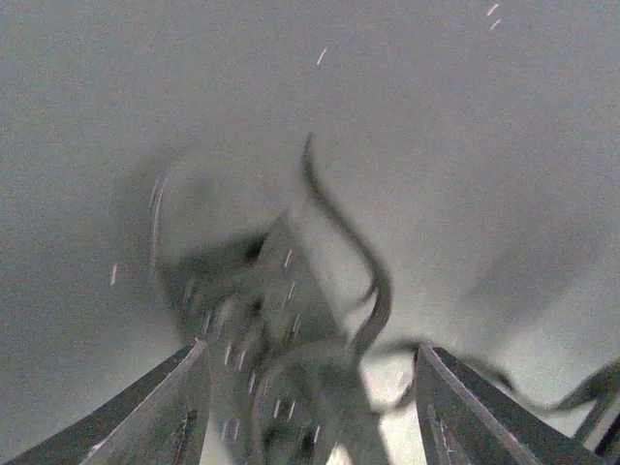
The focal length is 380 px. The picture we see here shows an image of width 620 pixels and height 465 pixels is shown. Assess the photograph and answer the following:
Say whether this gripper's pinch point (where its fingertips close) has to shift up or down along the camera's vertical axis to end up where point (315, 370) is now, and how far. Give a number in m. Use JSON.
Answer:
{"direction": "down", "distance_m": 0.032}

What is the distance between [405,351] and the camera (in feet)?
0.774

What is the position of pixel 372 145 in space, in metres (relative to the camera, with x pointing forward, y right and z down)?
(0.259, 0.042, -0.061)

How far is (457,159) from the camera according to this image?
0.896ft

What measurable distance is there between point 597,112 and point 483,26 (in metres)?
0.120

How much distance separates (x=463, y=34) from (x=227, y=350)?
29.2cm

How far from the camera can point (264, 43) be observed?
0.842 ft

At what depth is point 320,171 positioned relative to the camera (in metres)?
0.247

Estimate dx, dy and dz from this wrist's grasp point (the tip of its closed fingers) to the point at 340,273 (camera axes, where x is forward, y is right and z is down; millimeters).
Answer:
(141, 18, -9)

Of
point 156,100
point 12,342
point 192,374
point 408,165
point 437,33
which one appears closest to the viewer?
point 192,374

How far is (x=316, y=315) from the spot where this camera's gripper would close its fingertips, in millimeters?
94

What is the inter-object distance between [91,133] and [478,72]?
27.7 cm

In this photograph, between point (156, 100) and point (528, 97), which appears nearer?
point (156, 100)

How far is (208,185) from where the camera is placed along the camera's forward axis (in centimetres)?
22.9

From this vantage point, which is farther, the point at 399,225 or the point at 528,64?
the point at 528,64

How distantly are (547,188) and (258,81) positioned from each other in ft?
0.747

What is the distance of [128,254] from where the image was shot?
0.211 meters

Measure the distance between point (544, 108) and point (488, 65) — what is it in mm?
58

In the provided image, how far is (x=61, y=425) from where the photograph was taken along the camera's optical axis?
0.188m

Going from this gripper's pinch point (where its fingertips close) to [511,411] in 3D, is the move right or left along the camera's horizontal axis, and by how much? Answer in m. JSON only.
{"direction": "right", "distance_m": 0.032}

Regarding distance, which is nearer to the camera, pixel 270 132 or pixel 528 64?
pixel 270 132

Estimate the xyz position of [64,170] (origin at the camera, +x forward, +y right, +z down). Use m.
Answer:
(0.213, -0.139, -0.037)

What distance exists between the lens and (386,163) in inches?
10.20

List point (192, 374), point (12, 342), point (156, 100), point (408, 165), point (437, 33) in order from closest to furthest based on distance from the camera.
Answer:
point (192, 374)
point (12, 342)
point (156, 100)
point (408, 165)
point (437, 33)

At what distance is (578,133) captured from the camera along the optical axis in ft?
1.000

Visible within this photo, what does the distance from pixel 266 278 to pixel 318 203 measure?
0.246 feet

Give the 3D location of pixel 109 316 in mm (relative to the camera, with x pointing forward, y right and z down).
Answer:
(203, -108, 43)
